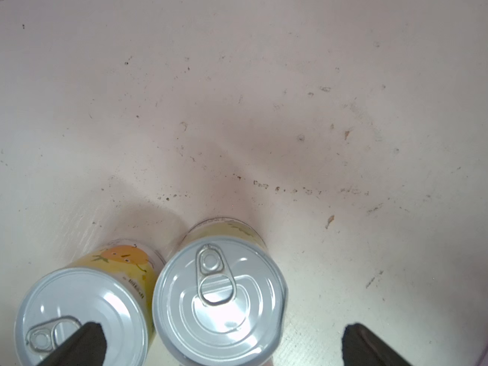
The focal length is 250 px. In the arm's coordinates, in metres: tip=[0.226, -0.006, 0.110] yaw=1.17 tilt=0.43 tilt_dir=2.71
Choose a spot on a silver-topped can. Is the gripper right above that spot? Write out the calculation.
Silver-topped can: at (219, 292)
Where the gripper would land: (221, 290)
Error right in the picture ≈ -0.001 m
Error up in the picture ≈ 0.000 m
Picture right, in the arm's axes = (cos(yaw), sin(yaw)) = (cos(1.17), sin(1.17)) = (0.390, 0.921)
Picture up, in the arm's axes = (-sin(yaw), cos(yaw)) = (-0.921, 0.390)
Move = error right × picture right + error up × picture up = -0.001 × (0.390, 0.921) + 0.000 × (-0.921, 0.390) = (0.000, -0.001) m
New position = tip + move = (0.226, -0.006) + (0.000, -0.001) = (0.226, -0.007) m
Length of the move = √(0.000² + (-0.001)²) = 0.001 m
Lined up (within 0.02 m)? 0.001 < 0.02, so yes
